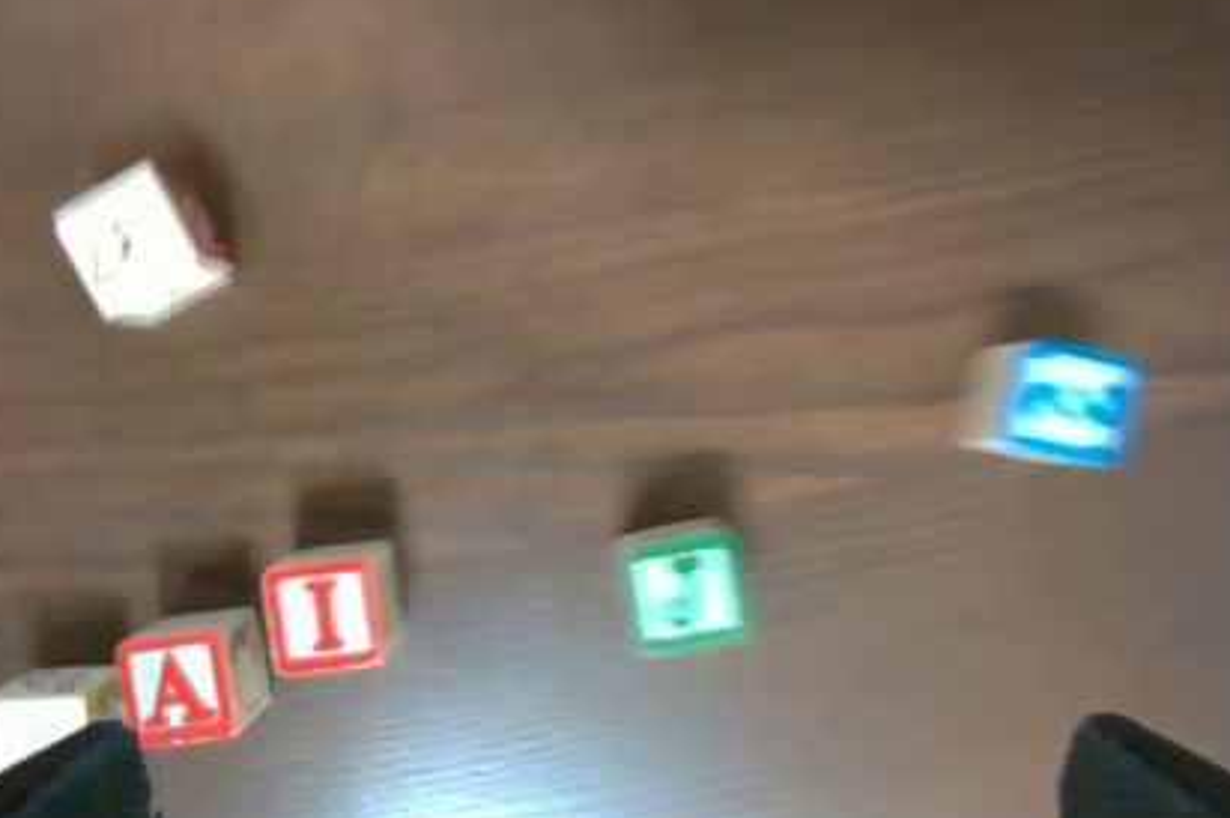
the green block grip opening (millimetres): 32
